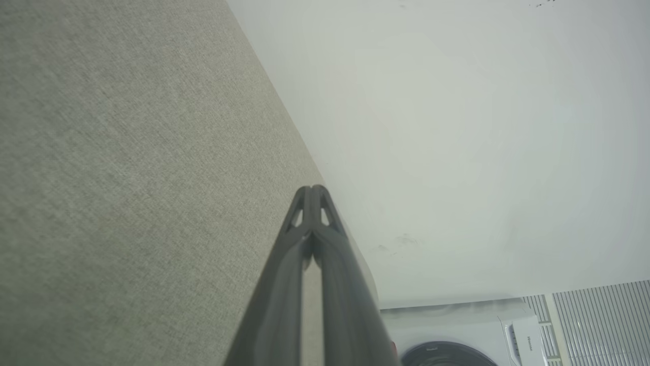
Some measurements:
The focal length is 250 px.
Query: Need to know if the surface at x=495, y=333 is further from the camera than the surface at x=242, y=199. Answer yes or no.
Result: Yes
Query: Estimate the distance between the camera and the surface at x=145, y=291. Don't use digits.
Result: Six inches
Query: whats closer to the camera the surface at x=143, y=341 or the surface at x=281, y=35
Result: The surface at x=143, y=341
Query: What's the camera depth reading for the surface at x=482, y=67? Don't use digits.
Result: Twenty-one inches
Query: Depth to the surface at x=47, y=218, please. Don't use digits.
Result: Four inches
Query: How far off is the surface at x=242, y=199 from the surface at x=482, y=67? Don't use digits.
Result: Twenty-three inches
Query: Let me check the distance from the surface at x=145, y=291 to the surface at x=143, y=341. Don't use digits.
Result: One inch
